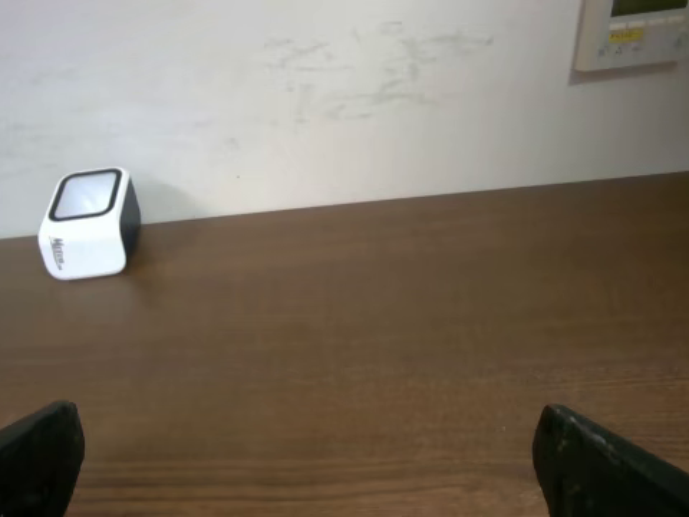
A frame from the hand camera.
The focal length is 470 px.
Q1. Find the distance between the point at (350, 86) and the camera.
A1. 0.558 m.

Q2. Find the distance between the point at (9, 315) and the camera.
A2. 0.441 m.

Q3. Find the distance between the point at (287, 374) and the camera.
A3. 0.349 m.

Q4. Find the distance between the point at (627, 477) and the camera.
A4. 0.072 m.

